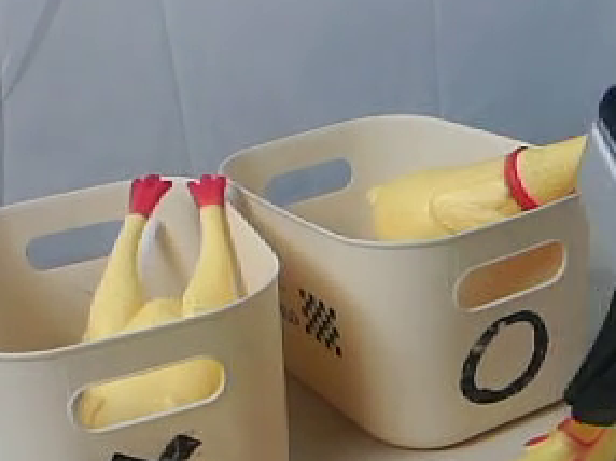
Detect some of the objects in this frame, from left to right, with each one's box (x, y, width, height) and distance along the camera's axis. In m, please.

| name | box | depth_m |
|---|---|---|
| yellow rubber chicken | [78, 174, 165, 255] | 0.632 |
| beige plastic bin | [222, 114, 366, 334] | 0.606 |

